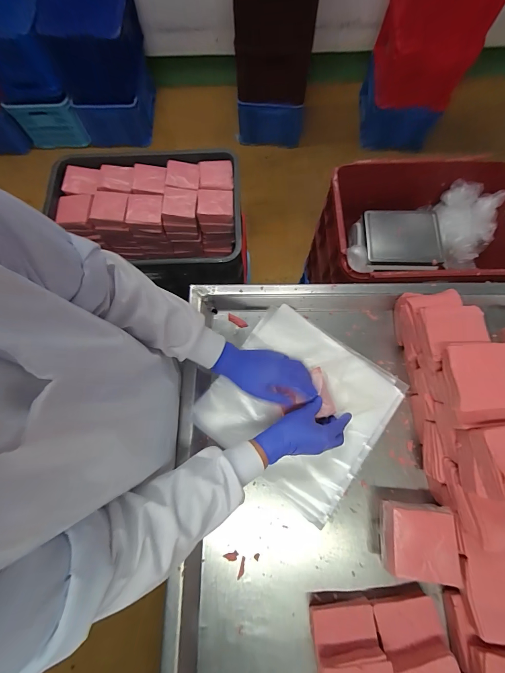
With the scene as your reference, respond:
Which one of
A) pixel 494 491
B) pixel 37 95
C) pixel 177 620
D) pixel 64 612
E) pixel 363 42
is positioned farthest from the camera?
pixel 363 42

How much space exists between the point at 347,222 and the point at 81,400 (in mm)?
1096

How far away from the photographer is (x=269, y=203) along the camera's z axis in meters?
1.804

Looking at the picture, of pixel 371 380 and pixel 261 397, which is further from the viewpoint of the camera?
pixel 371 380

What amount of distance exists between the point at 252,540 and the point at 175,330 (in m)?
0.363

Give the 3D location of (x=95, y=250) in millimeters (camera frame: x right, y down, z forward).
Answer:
(-196, -108, 370)

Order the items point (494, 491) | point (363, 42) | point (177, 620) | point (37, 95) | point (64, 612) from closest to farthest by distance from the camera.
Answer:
point (64, 612), point (494, 491), point (177, 620), point (37, 95), point (363, 42)

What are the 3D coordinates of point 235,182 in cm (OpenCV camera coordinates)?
(-4.9, -43.3, 82.5)

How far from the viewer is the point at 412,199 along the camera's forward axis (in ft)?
3.205

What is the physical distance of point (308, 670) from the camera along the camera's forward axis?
450 mm

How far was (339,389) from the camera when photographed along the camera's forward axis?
1.763 ft

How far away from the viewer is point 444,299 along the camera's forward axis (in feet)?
1.683

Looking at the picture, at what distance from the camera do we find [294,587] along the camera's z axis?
478mm

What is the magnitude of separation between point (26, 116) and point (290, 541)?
2.499m

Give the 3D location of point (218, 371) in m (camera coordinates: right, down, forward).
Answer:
(-0.055, 0.055, 0.491)

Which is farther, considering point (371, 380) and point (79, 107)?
point (79, 107)

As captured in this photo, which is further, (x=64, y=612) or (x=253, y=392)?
(x=253, y=392)

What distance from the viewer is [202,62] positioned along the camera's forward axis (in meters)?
2.060

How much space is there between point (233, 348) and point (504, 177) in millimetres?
935

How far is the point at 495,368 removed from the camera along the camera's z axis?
0.426m

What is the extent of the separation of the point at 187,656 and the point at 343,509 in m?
0.314

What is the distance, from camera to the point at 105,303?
395 mm

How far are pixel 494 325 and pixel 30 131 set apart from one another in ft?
8.216
